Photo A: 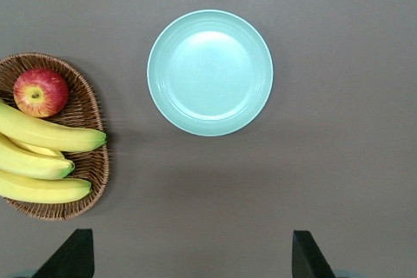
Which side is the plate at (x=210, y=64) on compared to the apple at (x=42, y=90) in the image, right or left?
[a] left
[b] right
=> [b]
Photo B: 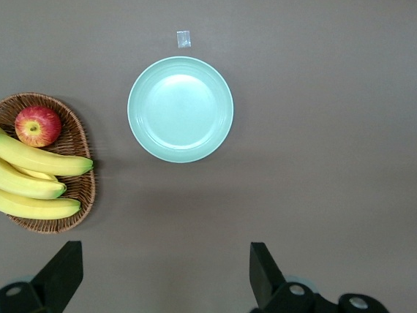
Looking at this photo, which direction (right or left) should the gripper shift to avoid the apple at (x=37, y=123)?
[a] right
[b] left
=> [a]
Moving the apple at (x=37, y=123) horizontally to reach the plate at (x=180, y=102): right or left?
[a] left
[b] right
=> [b]
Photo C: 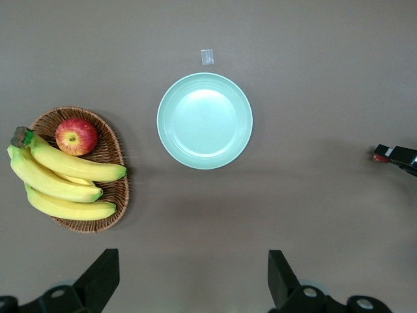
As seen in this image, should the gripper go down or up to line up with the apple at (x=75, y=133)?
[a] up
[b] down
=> [a]
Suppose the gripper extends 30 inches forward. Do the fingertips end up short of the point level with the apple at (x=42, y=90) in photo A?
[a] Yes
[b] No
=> [b]
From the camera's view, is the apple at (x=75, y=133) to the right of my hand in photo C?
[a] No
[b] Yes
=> [a]
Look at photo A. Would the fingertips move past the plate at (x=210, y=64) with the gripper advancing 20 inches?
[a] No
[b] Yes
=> [b]
